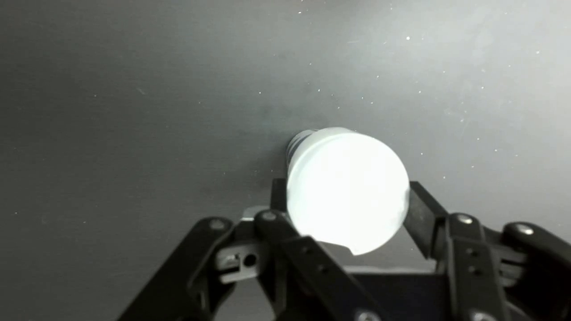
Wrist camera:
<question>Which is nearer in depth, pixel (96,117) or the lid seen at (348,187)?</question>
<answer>the lid seen at (348,187)</answer>
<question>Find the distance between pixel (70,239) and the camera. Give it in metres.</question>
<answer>0.380 m</answer>
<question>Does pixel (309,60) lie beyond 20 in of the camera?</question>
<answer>no</answer>
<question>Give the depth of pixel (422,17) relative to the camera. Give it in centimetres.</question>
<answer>35.7 cm</answer>
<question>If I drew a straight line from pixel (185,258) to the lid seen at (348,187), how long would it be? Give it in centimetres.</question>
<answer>8.6 cm</answer>
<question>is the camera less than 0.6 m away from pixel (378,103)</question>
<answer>yes</answer>
